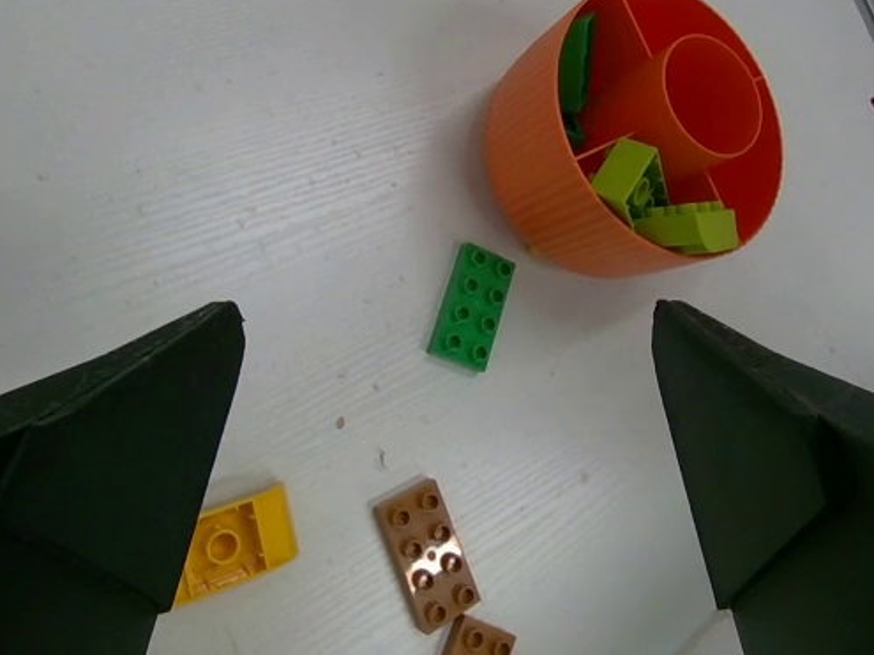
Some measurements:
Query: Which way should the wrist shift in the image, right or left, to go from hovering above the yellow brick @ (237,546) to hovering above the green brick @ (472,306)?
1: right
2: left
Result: 1
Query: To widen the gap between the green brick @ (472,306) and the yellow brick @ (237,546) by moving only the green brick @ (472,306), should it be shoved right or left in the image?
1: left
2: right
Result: 2
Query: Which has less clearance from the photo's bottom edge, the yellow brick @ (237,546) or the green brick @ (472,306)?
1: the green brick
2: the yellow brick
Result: 2
